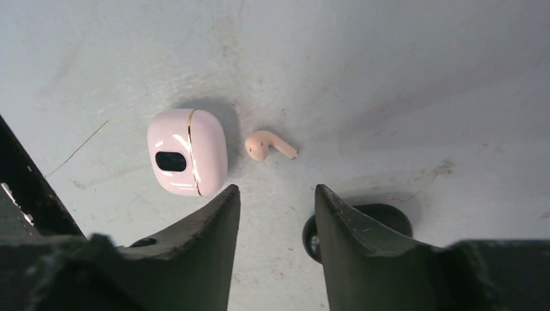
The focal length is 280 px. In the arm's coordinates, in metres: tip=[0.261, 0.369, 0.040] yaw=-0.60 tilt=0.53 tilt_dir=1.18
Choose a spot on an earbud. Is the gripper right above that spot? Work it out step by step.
Earbud: pixel (262, 138)
Where the gripper would land: (282, 167)
Error right in the picture ≈ -0.011 m
Error up in the picture ≈ 0.020 m
Picture right, in the arm's axes = (cos(yaw), sin(yaw)) = (cos(-0.60), sin(-0.60)) = (0.825, -0.565)
Picture up, in the arm's axes = (-sin(yaw), cos(yaw)) = (0.565, 0.825)
Move = error right * picture right + error up * picture up = -0.011 * (0.825, -0.565) + 0.020 * (0.565, 0.825) = (0.002, 0.023) m
New position = tip + move = (0.261, 0.369) + (0.002, 0.023) = (0.263, 0.392) m
Length of the move = sqrt(0.002^2 + 0.023^2) = 0.023 m
Lined up (within 0.02 m)? 0.023 >= 0.02, so no
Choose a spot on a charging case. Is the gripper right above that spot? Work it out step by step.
Charging case: pixel (186, 136)
Where the gripper would land: (282, 167)
Error right in the picture ≈ -0.048 m
Error up in the picture ≈ 0.028 m
Picture right, in the arm's axes = (cos(yaw), sin(yaw)) = (cos(-0.60), sin(-0.60)) = (0.825, -0.565)
Picture up, in the arm's axes = (-sin(yaw), cos(yaw)) = (0.565, 0.825)
Move = error right * picture right + error up * picture up = -0.048 * (0.825, -0.565) + 0.028 * (0.565, 0.825) = (-0.024, 0.050) m
New position = tip + move = (0.261, 0.369) + (-0.024, 0.050) = (0.237, 0.419) m
Length of the move = sqrt((-0.024)^2 + 0.050^2) = 0.055 m
Lined up (within 0.02 m)? 0.055 >= 0.02, so no
